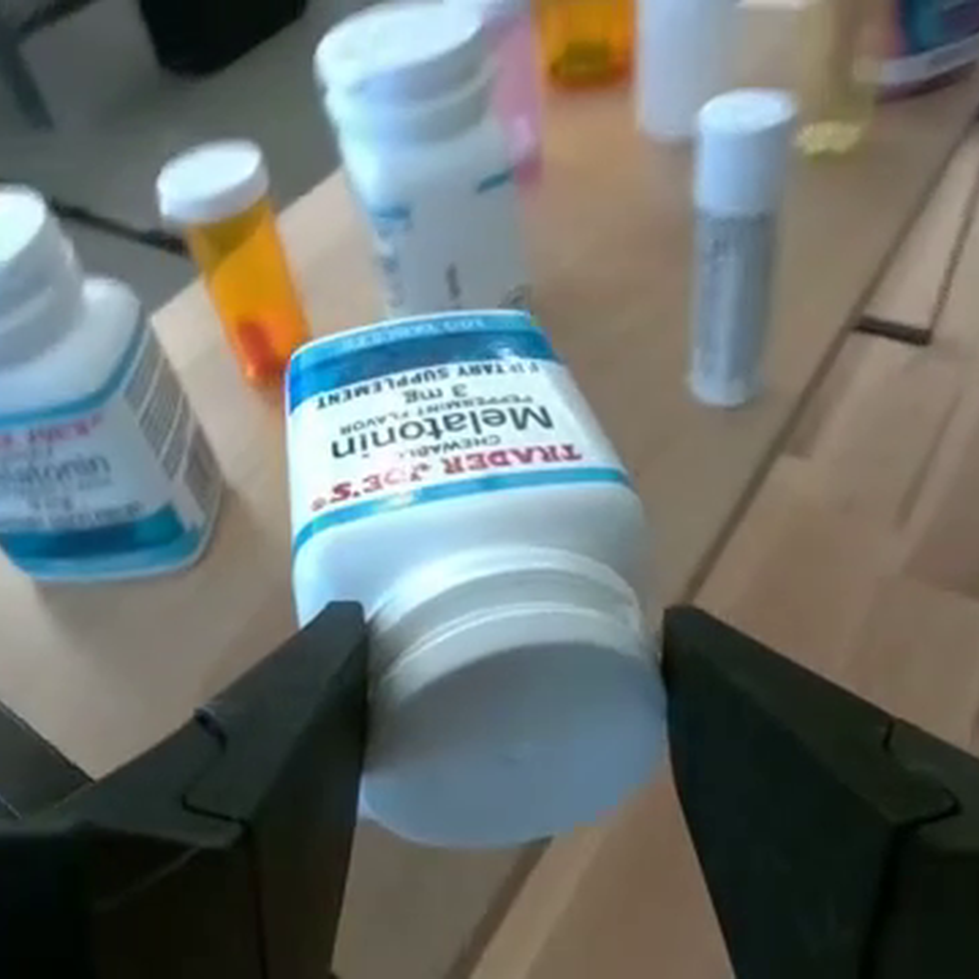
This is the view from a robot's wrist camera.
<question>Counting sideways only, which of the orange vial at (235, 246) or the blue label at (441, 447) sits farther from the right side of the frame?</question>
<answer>the orange vial</answer>
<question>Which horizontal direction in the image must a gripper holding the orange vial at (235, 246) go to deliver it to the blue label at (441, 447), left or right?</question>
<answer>right</answer>
